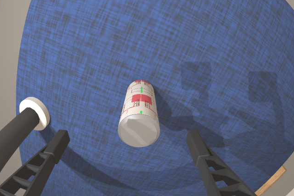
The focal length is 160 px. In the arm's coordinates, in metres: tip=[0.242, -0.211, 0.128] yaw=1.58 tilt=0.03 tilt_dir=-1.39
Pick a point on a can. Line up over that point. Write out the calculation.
Can: pixel (139, 115)
Going straight down, the gripper lands at: (137, 67)
Offset right in the image ≈ 0.008 m
Offset up in the image ≈ -0.025 m
Image right, in the arm's axes = (cos(yaw), sin(yaw)) = (cos(1.58), sin(1.58)) = (-0.009, 1.000)
Image up, in the arm's axes = (-sin(yaw), cos(yaw)) = (-1.000, -0.009)
Move = offset right × image right + offset up × image up = 0.008 × (-0.009, 1.000) + (-0.025) × (-1.000, -0.009) = (0.025, 0.008) m
New position = tip + move = (0.242, -0.211) + (0.025, 0.008) = (0.267, -0.203) m
Distance to move = √(0.025² + 0.008²) = 0.026 m
Lined up already (within 0.02 m)? 0.026 ≥ 0.02, so no
